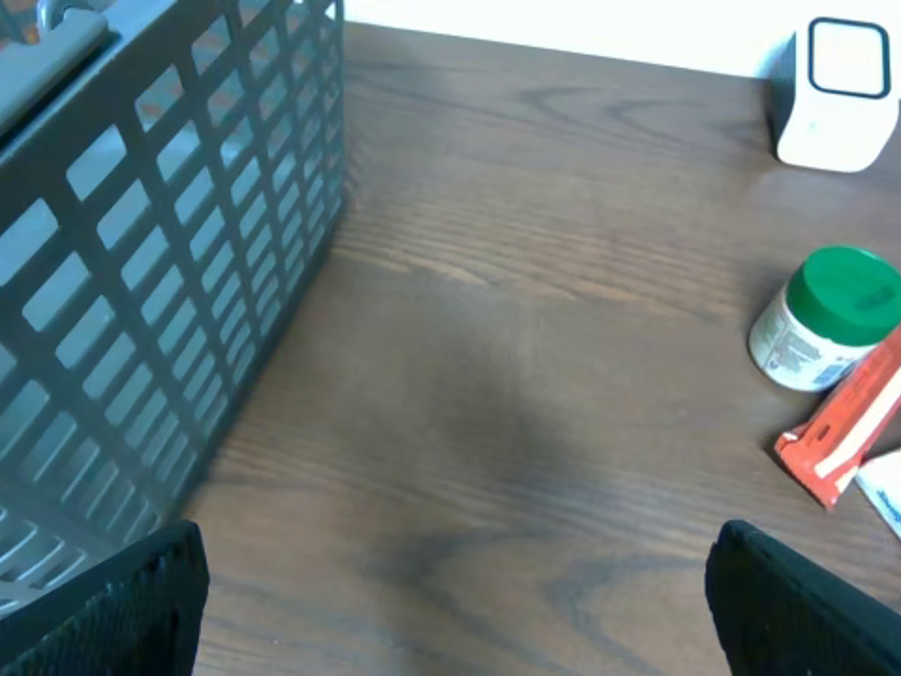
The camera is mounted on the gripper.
the ribbed green cap left or right of hand:
right
the ribbed green cap forward separation from the jaw tips along the gripper's axis:
27.7 cm
